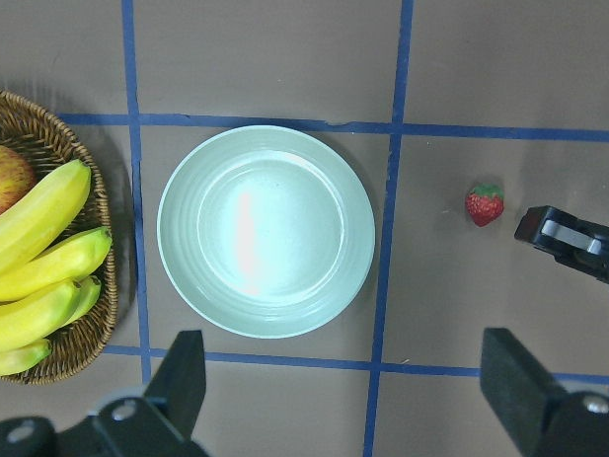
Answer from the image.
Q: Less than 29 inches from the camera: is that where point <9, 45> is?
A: yes
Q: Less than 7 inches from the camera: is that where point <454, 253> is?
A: no
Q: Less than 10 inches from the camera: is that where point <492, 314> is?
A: no
